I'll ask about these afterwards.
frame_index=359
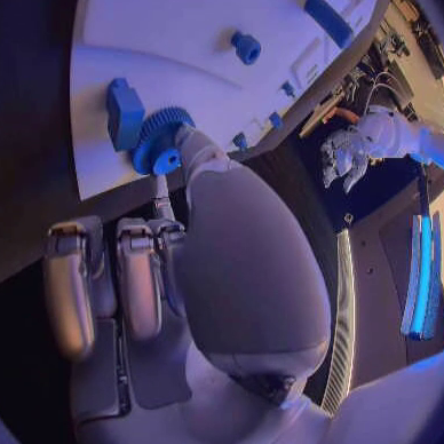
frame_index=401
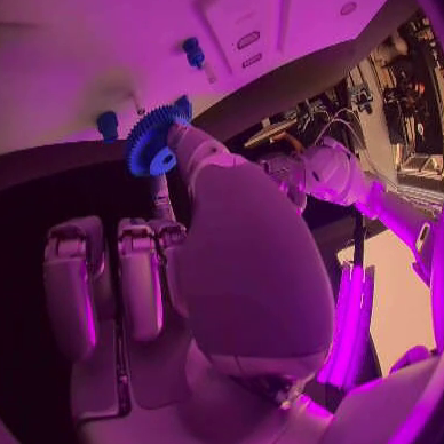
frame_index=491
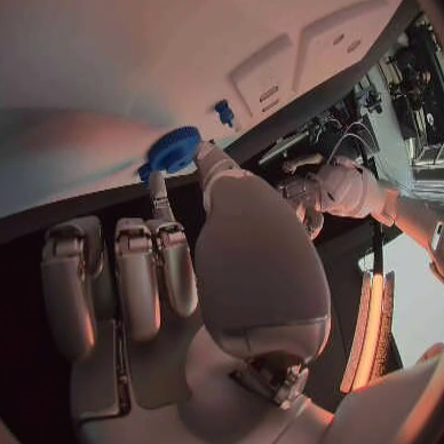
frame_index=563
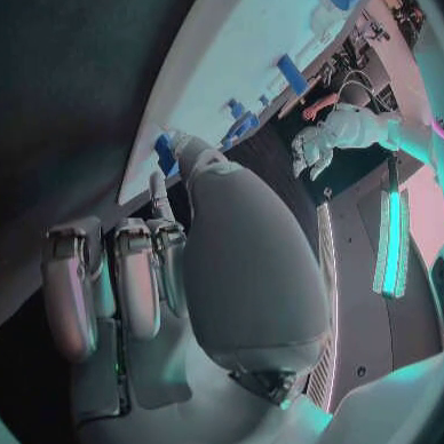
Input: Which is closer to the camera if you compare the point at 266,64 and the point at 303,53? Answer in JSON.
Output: {"answer": "point at 266,64"}
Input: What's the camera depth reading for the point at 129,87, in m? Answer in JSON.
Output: {"answer_m": 0.062}
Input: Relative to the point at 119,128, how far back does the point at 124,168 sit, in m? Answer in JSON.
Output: {"answer_m": 0.042}
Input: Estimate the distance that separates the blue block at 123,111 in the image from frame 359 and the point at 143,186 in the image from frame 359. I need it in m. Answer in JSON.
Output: {"answer_m": 0.144}
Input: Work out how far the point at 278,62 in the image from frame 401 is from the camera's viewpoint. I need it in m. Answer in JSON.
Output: {"answer_m": 0.163}
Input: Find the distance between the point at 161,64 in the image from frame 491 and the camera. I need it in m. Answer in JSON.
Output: {"answer_m": 0.056}
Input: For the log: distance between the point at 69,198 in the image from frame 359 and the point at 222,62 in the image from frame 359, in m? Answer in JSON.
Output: {"answer_m": 0.155}
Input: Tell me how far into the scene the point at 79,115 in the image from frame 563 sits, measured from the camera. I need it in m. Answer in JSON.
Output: {"answer_m": 0.048}
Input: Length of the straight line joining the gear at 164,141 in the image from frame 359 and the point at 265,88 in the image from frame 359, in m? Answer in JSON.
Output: {"answer_m": 0.143}
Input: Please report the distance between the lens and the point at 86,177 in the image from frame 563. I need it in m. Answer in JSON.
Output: {"answer_m": 0.086}
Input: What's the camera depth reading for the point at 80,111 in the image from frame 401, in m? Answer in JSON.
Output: {"answer_m": 0.082}
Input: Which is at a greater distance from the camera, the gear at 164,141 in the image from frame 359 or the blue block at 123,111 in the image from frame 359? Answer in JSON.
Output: {"answer": "gear"}
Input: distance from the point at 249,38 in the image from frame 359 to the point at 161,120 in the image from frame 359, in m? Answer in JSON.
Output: {"answer_m": 0.073}
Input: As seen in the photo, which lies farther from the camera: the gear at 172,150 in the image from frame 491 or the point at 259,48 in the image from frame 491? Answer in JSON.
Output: {"answer": "gear at 172,150 in the image from frame 491"}
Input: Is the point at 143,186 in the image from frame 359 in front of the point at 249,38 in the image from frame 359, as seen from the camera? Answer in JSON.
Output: {"answer": false}
